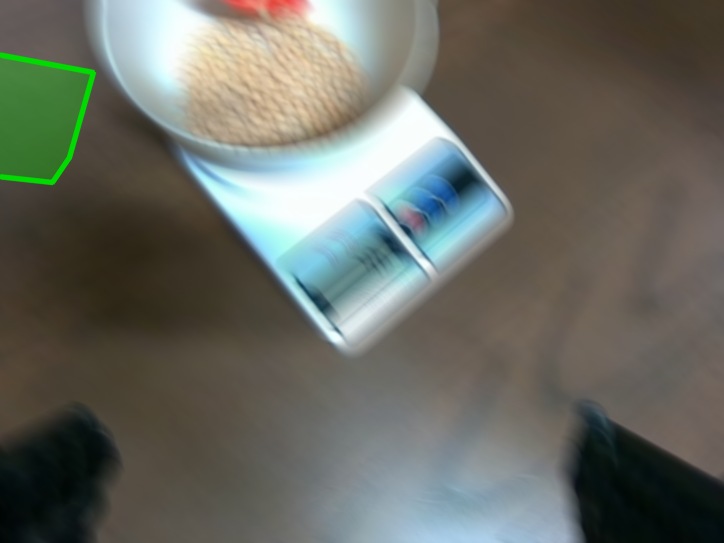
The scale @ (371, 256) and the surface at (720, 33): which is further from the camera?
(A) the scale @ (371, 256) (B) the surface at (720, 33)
(B) the surface at (720, 33)
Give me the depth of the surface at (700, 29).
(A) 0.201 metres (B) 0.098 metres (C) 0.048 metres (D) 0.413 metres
(D) 0.413 metres
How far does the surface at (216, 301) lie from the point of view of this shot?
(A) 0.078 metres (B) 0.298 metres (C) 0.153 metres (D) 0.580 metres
(B) 0.298 metres
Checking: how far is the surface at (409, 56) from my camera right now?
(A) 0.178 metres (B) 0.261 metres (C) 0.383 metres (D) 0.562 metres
(B) 0.261 metres
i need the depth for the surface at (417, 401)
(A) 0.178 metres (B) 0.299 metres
(B) 0.299 metres
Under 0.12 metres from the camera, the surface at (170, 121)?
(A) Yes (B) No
(B) No
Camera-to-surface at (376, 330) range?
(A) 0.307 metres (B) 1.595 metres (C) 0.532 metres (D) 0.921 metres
(A) 0.307 metres
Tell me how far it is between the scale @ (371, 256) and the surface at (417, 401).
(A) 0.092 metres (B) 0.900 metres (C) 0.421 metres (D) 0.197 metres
(A) 0.092 metres
